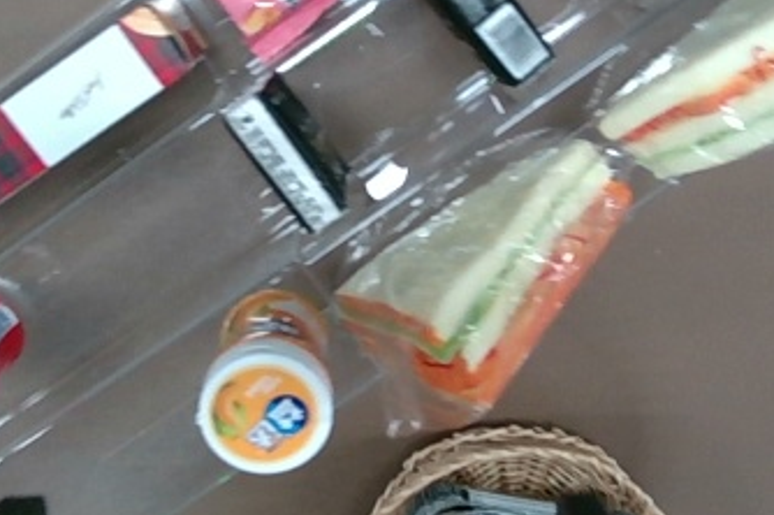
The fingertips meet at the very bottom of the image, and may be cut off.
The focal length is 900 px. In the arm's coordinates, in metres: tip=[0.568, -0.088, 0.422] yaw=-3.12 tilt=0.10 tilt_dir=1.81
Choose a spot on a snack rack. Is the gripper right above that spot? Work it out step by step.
Snack rack: pixel (381, 138)
Where the gripper would land: (337, 169)
Error right in the picture ~ 0.026 m
Error up in the picture ~ -0.003 m
Picture right, in the arm's axes = (cos(yaw), sin(yaw)) = (cos(-3.12), sin(-3.12)) = (-1.000, -0.022)
Picture up, in the arm's axes = (-sin(yaw), cos(yaw)) = (0.022, -1.000)
Move = error right * picture right + error up * picture up = 0.026 * (-1.000, -0.022) + (-0.003) * (0.022, -1.000) = (-0.026, 0.002) m
Goal = tip + move = (0.568, -0.088) + (-0.026, 0.002) = (0.542, -0.086) m
Length of the move = sqrt((-0.026)**2 + 0.002**2) = 0.026 m
Lined up (within 0.02 m)? 0.026 >= 0.02, so no
